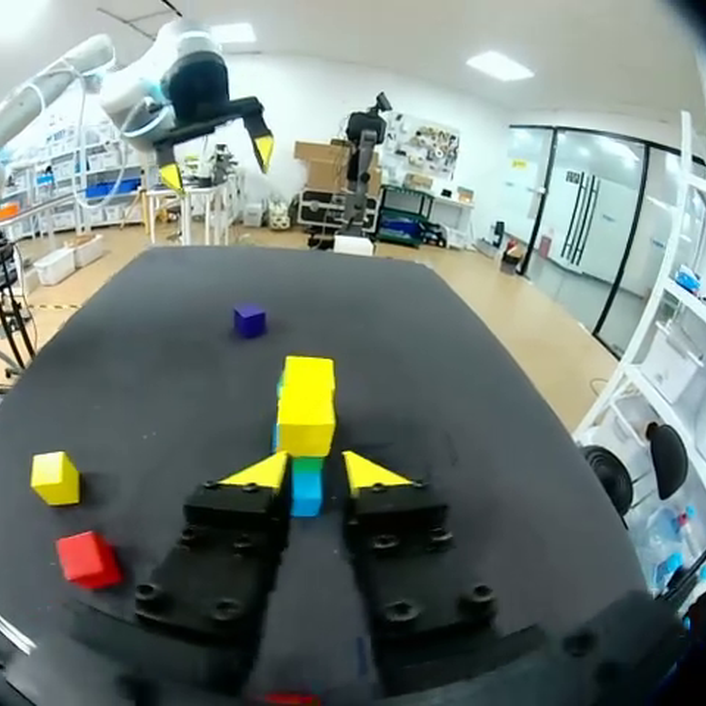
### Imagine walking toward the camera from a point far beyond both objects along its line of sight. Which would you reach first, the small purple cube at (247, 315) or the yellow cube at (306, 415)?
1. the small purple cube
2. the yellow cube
1.

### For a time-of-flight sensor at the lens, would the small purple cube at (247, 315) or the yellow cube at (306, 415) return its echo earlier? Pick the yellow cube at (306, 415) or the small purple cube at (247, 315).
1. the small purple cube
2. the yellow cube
2.

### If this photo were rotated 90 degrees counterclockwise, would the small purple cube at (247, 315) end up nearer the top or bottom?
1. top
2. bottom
2.

